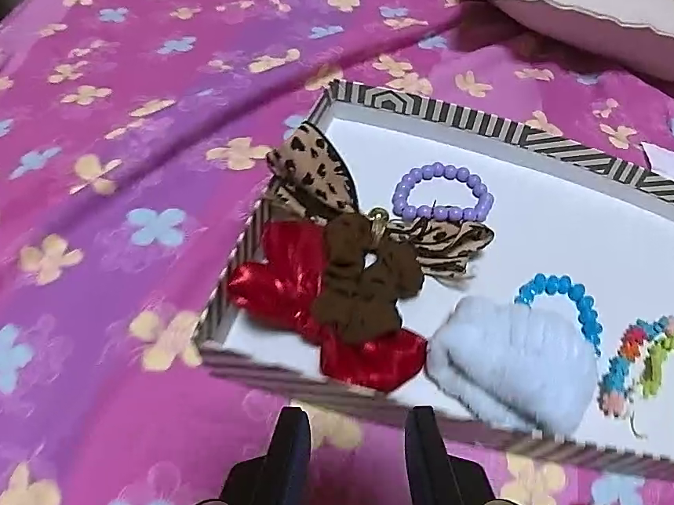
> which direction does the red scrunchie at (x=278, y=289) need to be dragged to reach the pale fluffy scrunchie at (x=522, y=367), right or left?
right
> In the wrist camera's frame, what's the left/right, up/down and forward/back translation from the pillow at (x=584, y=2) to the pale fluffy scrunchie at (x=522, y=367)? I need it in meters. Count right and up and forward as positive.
(-0.151, -0.327, -0.173)
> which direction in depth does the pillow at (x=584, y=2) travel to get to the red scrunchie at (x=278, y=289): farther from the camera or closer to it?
closer
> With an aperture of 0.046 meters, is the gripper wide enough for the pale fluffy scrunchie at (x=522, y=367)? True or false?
False
